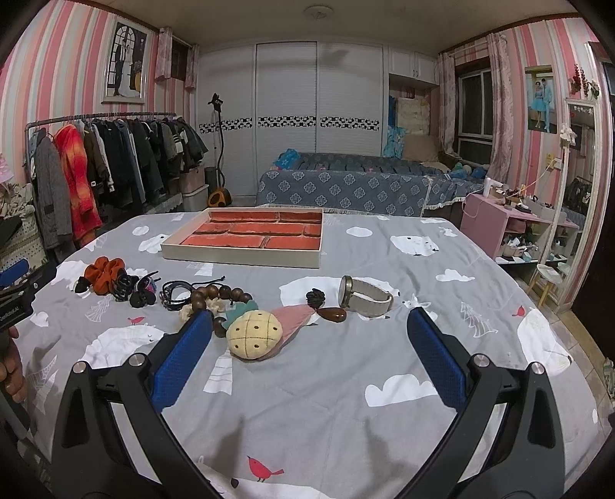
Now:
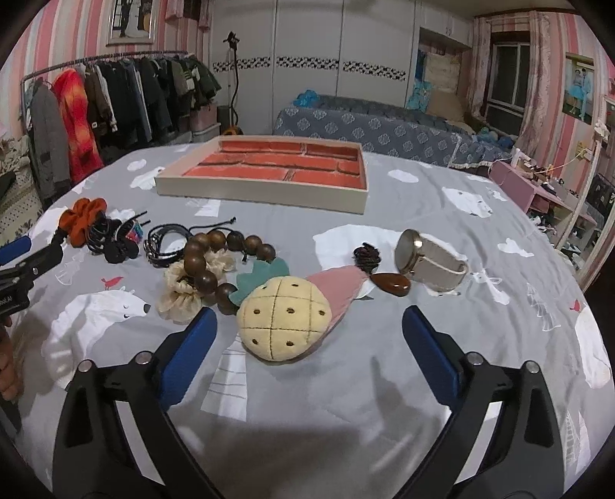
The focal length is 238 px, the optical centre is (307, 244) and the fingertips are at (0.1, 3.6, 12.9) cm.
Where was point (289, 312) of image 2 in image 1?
[255, 328]
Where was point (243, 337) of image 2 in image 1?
[230, 345]
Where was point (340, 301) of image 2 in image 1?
[292, 325]
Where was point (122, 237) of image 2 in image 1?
[142, 289]
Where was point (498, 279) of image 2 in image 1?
[428, 303]
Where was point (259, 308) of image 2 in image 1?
[238, 327]
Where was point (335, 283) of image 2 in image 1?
[290, 315]
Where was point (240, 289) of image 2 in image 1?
[228, 320]
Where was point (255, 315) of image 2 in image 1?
[236, 331]
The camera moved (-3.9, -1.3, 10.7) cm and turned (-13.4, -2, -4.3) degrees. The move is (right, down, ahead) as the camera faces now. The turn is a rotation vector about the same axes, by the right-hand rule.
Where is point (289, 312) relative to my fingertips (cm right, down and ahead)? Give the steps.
Match in image 1: (255, 328)
Lens distortion: too large to triangulate
Depth by eye ≈ 13.7 cm
Right of the camera ≈ -1.1 cm
Down from the camera ≈ 4.1 cm
Offset = (right, down, depth) − fingertips = (-1.1, 4.1, 13.7) − (0.1, 3.6, 12.9) = (-1.2, 0.5, 0.8) cm
Between the fingers? maybe
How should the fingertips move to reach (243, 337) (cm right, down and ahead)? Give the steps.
Match in image 1: (230, 345)
Lens distortion: too large to triangulate
Depth by eye ≈ 13.9 cm
Right of the camera ≈ -4.0 cm
Down from the camera ≈ 5.9 cm
Offset = (right, down, depth) − fingertips = (-4.0, 5.9, 13.9) − (0.1, 3.6, 12.9) = (-4.1, 2.3, 1.0) cm
Between the fingers? no
